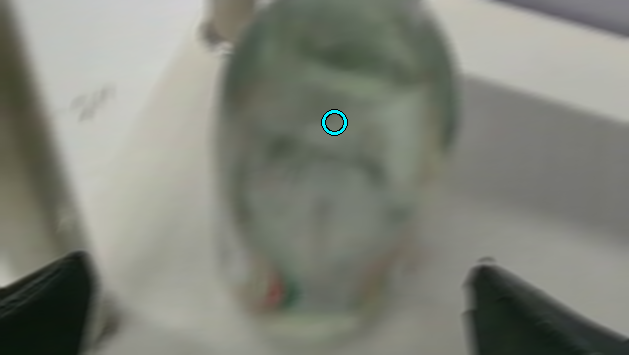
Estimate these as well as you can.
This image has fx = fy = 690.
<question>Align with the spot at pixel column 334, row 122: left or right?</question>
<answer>right</answer>
